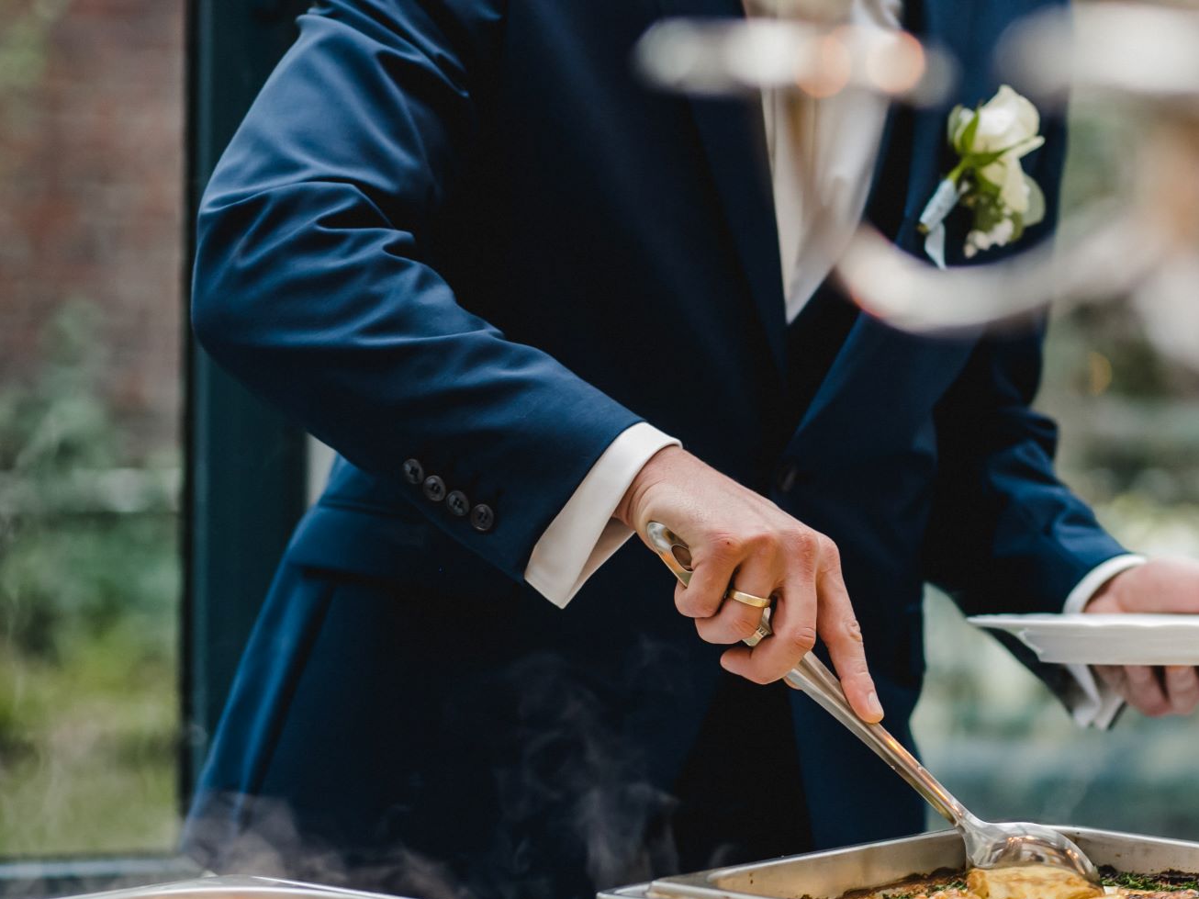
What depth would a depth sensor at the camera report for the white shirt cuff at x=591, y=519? About 1.42 m
